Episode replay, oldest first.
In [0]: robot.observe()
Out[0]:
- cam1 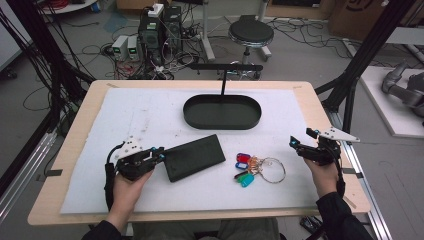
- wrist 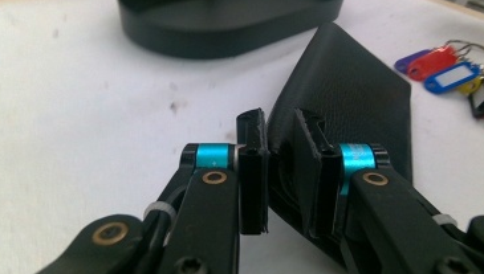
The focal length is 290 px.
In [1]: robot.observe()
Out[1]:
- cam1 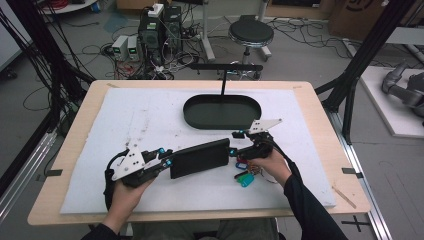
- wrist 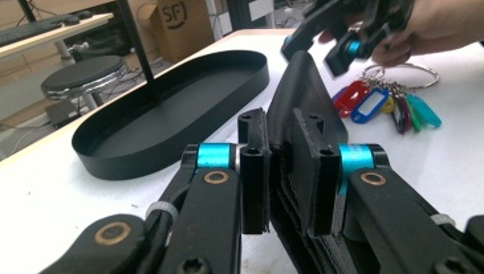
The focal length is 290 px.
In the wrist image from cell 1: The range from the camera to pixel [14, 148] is 1.84 m.
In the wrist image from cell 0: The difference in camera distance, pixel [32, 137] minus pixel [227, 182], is 0.11 m.
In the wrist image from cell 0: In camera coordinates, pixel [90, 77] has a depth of 0.23 m.
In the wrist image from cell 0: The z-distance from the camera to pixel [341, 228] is 0.08 m.
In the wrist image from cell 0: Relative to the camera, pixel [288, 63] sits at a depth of 0.28 m.
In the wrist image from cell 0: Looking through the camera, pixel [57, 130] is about 0.19 m away.
